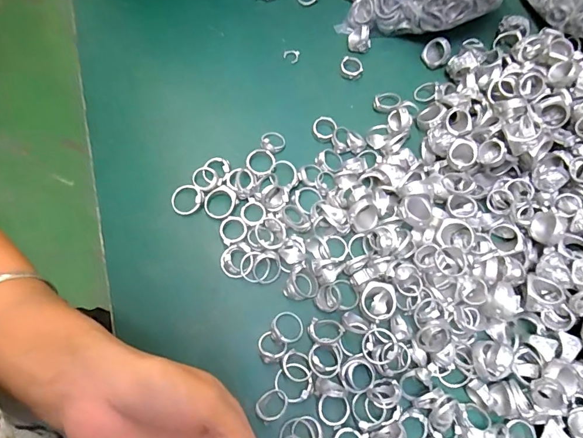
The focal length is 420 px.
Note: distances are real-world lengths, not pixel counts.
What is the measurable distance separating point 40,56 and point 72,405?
144.2 centimetres

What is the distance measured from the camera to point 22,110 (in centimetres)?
122.3

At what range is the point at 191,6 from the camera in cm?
41.6

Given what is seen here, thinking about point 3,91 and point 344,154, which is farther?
point 3,91

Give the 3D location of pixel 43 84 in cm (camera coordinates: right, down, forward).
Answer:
(-78.3, -42.3, 131.4)

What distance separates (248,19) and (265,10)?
2.3 cm

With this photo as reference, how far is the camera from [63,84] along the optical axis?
4.380 feet

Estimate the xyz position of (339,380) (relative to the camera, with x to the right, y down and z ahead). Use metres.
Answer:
(0.033, 0.113, 0.294)

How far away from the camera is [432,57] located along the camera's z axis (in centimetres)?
41.3

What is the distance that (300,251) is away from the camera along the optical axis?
1.084 ft

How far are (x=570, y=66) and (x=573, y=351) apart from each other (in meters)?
0.226

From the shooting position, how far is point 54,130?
1.232 metres

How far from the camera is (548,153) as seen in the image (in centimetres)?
34.2

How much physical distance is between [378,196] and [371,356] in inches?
4.90

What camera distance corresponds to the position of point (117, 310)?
0.313m

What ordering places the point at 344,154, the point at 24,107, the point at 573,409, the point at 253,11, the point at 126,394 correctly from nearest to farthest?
1. the point at 126,394
2. the point at 573,409
3. the point at 344,154
4. the point at 253,11
5. the point at 24,107

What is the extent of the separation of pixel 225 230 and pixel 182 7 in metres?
0.243

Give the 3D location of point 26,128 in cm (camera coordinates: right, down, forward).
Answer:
(-76.4, -26.0, 120.0)

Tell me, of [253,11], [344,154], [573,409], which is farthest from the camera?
[253,11]

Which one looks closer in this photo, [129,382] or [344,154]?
[129,382]

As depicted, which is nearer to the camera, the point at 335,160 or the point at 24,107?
the point at 335,160

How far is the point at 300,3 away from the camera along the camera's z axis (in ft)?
1.414

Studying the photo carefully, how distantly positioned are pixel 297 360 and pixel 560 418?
0.591 feet
